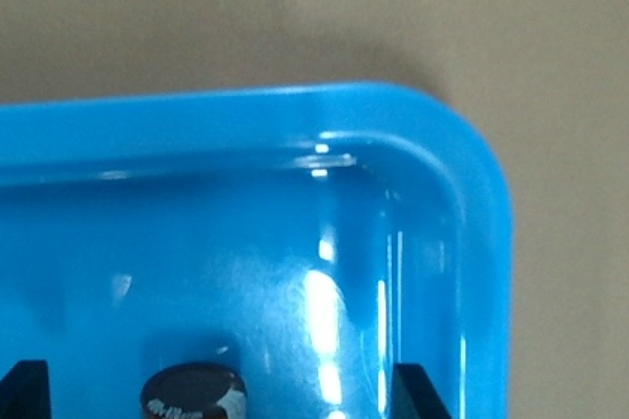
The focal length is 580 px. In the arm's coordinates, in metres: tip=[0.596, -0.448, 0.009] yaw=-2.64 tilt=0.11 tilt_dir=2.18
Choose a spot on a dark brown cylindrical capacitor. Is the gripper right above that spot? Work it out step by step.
Dark brown cylindrical capacitor: pixel (194, 401)
Where the gripper would land: (220, 394)
Error right in the picture ≈ -0.007 m
Error up in the picture ≈ 0.002 m
Picture right, in the arm's axes = (cos(yaw), sin(yaw)) = (cos(-2.64), sin(-2.64)) = (-0.877, -0.481)
Picture up, in the arm's axes = (-sin(yaw), cos(yaw)) = (0.481, -0.877)
Move = error right × picture right + error up × picture up = -0.007 × (-0.877, -0.481) + 0.002 × (0.481, -0.877) = (0.007, 0.002) m
New position = tip + move = (0.596, -0.448) + (0.007, 0.002) = (0.603, -0.446) m
Length of the move = √(0.007² + 0.002²) = 0.007 m
Lined up (within 0.02 m)? 0.007 < 0.02, so yes
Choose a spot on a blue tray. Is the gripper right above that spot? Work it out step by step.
Blue tray: pixel (306, 239)
Where the gripper would land: (220, 394)
Error right in the picture ≈ 0.026 m
Error up in the picture ≈ 0.041 m
Picture right, in the arm's axes = (cos(yaw), sin(yaw)) = (cos(-2.64), sin(-2.64)) = (-0.877, -0.481)
Picture up, in the arm's axes = (-sin(yaw), cos(yaw)) = (0.481, -0.877)
Move = error right × picture right + error up × picture up = 0.026 × (-0.877, -0.481) + 0.041 × (0.481, -0.877) = (-0.003, -0.048) m
New position = tip + move = (0.596, -0.448) + (-0.003, -0.048) = (0.593, -0.496) m
Length of the move = √((-0.003)² + (-0.048)²) = 0.048 m
Lined up (within 0.02 m)? 0.048 ≥ 0.02, so no
